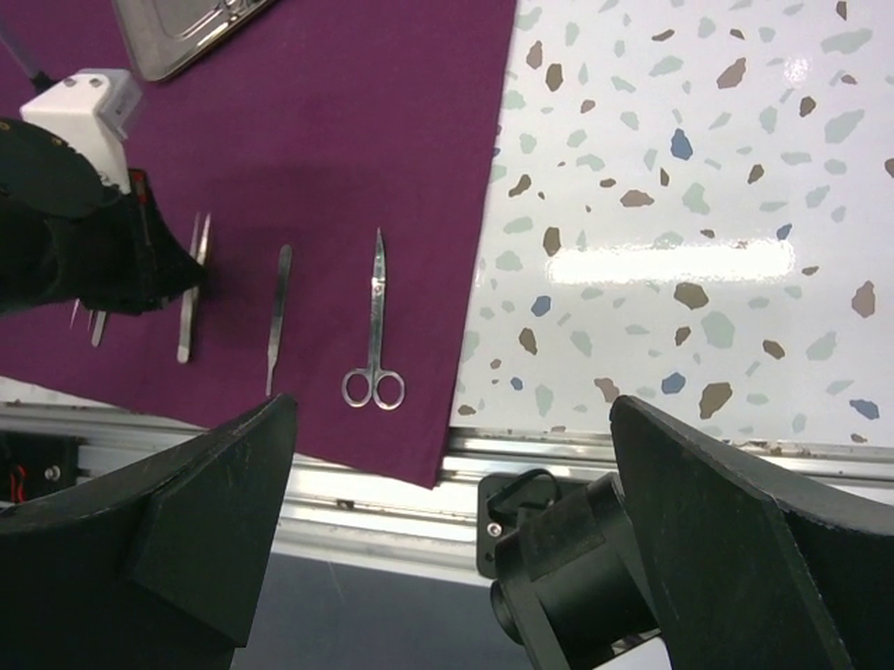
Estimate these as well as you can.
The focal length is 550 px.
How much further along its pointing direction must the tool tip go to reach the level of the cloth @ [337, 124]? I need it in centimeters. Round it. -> 34
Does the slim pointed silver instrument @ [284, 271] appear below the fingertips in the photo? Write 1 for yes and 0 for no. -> 0
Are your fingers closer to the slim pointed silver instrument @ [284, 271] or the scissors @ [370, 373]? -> scissors
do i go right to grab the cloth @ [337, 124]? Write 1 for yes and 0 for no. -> 0
